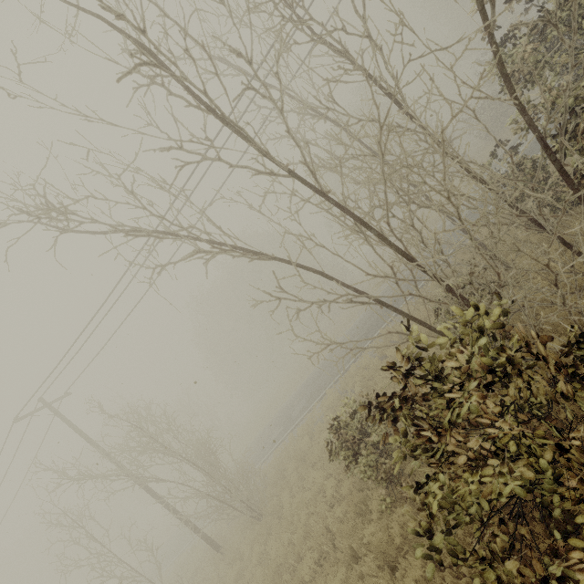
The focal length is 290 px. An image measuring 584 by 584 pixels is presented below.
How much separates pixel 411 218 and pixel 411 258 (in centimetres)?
78

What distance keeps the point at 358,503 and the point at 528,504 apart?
4.99 meters

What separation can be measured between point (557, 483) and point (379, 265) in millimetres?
31874

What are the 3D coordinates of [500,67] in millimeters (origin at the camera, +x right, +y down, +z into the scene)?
(2884, -3111, 4039)

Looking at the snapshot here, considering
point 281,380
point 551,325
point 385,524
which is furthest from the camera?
point 281,380

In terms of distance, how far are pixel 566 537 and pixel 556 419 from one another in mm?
1536

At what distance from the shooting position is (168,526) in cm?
3494

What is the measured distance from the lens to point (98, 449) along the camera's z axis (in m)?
13.5

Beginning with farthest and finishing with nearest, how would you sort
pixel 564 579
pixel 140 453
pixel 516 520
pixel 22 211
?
1. pixel 140 453
2. pixel 22 211
3. pixel 564 579
4. pixel 516 520

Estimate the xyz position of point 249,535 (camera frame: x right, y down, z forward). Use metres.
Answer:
(-1.86, 10.64, 12.78)

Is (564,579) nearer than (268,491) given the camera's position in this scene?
Yes

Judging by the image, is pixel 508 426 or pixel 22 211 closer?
pixel 508 426

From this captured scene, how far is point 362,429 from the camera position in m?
7.96

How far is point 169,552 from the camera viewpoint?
26.0 meters

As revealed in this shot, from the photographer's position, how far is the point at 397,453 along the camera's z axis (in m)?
3.77

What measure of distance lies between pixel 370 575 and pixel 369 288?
2387 cm

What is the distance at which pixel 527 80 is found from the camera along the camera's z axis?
654 centimetres

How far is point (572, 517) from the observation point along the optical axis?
4.02 meters

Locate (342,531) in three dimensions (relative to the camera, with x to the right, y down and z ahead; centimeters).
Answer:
(134, 634, 773)

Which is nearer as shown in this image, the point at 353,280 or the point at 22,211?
the point at 22,211
